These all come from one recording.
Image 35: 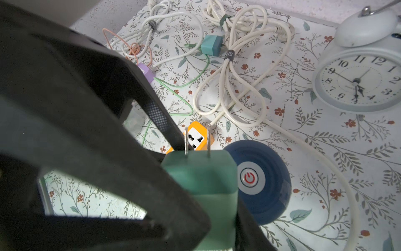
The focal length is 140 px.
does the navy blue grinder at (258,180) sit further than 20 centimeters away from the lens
no
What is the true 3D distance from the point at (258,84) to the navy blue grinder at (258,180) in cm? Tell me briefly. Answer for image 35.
Around 22.4 centimeters.
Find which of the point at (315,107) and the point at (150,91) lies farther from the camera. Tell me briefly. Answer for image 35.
The more distant is the point at (315,107).
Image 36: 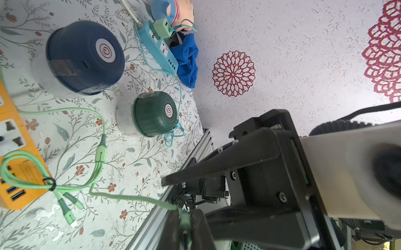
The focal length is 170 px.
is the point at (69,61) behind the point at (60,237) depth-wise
no
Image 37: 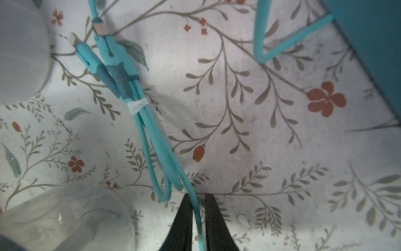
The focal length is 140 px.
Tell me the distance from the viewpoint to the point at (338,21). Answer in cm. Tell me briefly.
Its depth is about 7.1 centimeters.
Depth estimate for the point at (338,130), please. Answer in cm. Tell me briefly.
It's roughly 8.1 centimeters from the lens.
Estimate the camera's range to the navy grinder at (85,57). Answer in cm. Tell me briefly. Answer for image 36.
Maybe 19.9 centimeters.
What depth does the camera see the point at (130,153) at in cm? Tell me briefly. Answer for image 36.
It's 37.3 centimeters away.
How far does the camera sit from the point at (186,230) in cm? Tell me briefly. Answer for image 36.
Looks like 7.8 centimeters.
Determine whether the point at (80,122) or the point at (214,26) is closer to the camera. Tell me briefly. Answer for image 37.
The point at (214,26) is the nearer one.
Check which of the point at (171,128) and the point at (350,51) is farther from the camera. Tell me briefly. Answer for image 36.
Farther: the point at (350,51)
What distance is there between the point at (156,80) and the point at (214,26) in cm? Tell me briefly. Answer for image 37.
Roughly 4.7 centimeters.
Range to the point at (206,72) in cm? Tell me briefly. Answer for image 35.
About 35.4 centimeters.
